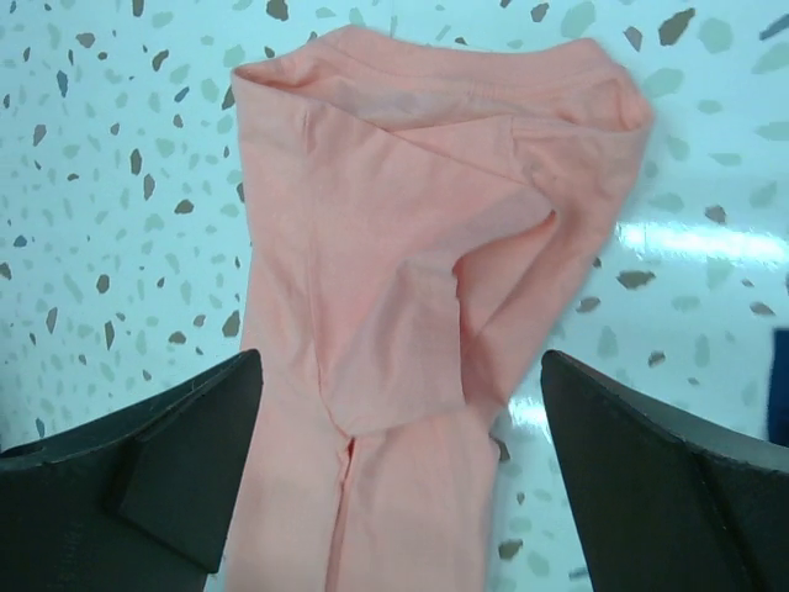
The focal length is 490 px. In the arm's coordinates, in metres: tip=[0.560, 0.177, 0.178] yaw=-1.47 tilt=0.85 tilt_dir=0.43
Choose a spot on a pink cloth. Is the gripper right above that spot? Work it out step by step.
Pink cloth: at (437, 191)
Going straight down, the gripper lands at: (489, 313)
Error right in the picture: about -0.036 m
Error up in the picture: about 0.074 m
Picture right, in the arm's axes = (cos(yaw), sin(yaw)) = (cos(-1.47), sin(-1.47)) = (0.101, -0.995)
Picture up, in the arm's axes = (-sin(yaw), cos(yaw)) = (0.995, 0.101)
Move = error right * picture right + error up * picture up = -0.036 * (0.101, -0.995) + 0.074 * (0.995, 0.101) = (0.070, 0.043) m
Target = tip + move = (0.560, 0.177) + (0.070, 0.043) = (0.630, 0.220) m
Length of the move = sqrt(0.070^2 + 0.043^2) = 0.082 m
Lined up (within 0.02 m)? 0.082 >= 0.02, so no
